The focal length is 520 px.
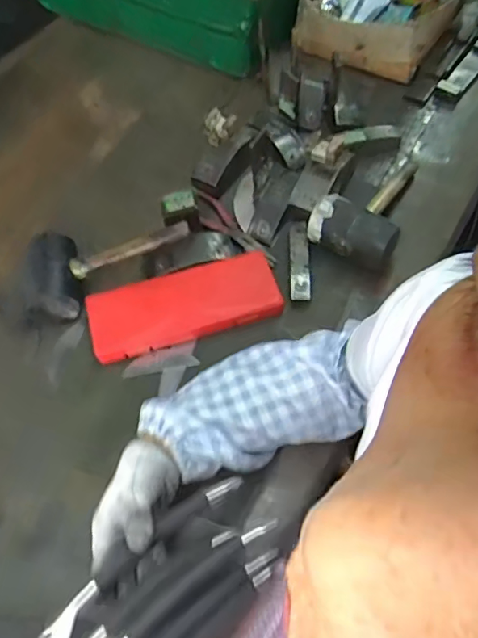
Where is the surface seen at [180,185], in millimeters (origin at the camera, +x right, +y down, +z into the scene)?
(-92, -211, 827)

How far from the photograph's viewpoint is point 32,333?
2.261 feet

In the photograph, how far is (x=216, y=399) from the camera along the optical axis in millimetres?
530

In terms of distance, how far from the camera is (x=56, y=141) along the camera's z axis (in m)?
0.98

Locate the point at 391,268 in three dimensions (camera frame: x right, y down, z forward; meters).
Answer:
(0.227, -0.075, 0.777)

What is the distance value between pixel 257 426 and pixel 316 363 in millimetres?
87

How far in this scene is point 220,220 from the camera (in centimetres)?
80.7

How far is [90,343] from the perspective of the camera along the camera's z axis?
695 mm

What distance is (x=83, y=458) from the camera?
620 millimetres

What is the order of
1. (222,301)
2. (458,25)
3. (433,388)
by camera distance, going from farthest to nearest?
1. (458,25)
2. (222,301)
3. (433,388)

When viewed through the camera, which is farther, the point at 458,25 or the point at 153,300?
the point at 458,25

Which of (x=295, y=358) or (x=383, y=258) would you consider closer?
(x=295, y=358)

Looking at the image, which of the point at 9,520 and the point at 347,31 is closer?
the point at 9,520

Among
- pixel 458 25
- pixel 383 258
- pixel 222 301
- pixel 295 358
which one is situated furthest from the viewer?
pixel 458 25

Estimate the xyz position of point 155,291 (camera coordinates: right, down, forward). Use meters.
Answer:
(-0.113, -0.038, 0.711)

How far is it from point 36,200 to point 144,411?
417 millimetres

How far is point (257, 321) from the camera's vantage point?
0.71 m

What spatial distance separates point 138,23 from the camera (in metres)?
1.05

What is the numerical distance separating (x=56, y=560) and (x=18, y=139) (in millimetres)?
798

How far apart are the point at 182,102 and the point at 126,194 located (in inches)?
15.30

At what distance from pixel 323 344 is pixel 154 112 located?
796 millimetres

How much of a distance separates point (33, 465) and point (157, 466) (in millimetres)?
223

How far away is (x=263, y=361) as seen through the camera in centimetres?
54.1
